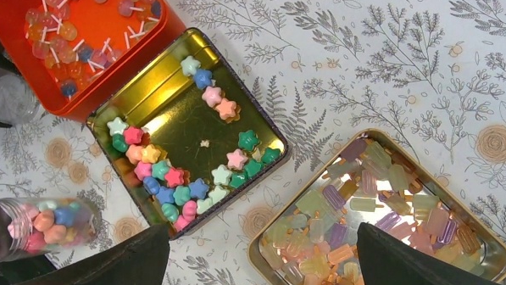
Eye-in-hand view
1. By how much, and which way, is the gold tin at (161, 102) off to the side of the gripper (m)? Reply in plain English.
Measured left/right from the fingertips, the gold tin at (161, 102) sits 0.129 metres left.
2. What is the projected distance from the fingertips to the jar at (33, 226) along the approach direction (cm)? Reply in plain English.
Measured along the approach axis, the fingertips are short of the jar at (33, 226) by 11.0 centimetres.
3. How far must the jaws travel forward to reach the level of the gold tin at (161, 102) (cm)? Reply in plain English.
Counting only the direction the gripper points, the gold tin at (161, 102) is ahead of the jaw tips by 26.1 centimetres.
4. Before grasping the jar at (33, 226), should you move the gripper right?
No.
